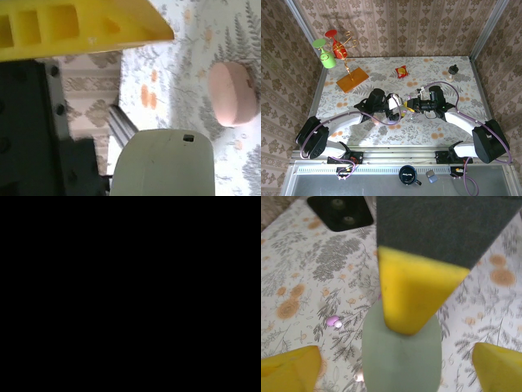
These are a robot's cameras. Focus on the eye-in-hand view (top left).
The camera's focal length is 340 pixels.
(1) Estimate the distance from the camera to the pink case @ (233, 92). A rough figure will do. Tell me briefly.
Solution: Estimated at 28 centimetres.
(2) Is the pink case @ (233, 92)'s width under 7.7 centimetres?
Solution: Yes
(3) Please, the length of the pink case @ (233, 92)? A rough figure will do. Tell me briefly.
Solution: Around 6 centimetres long.
